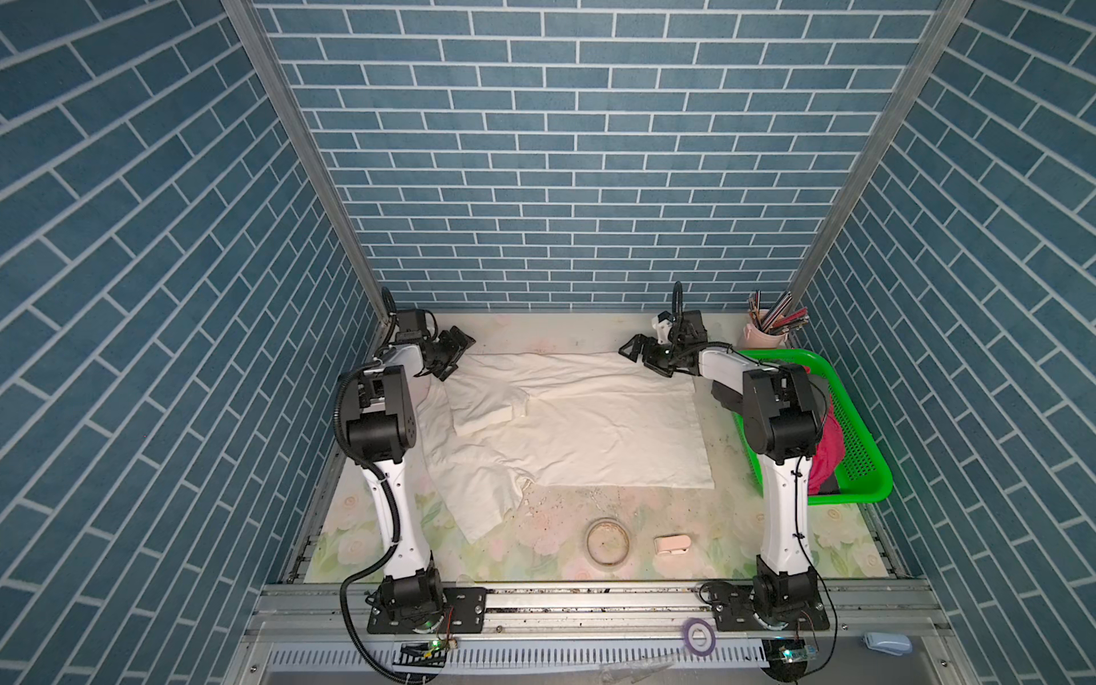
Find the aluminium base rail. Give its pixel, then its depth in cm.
(662, 610), 76.7 cm
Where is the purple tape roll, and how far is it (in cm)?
(690, 625), 73.0 cm
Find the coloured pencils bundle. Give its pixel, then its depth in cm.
(777, 316), 107.1 cm
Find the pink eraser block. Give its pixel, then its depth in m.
(664, 544), 0.808 m
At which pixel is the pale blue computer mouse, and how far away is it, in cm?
(892, 643), 70.6 cm
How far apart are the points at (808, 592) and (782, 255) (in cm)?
81.6
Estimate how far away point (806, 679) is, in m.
0.694
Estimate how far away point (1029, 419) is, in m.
0.606
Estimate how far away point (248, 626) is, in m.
0.740
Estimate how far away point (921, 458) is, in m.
0.795
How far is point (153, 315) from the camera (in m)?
0.570
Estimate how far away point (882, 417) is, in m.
0.889
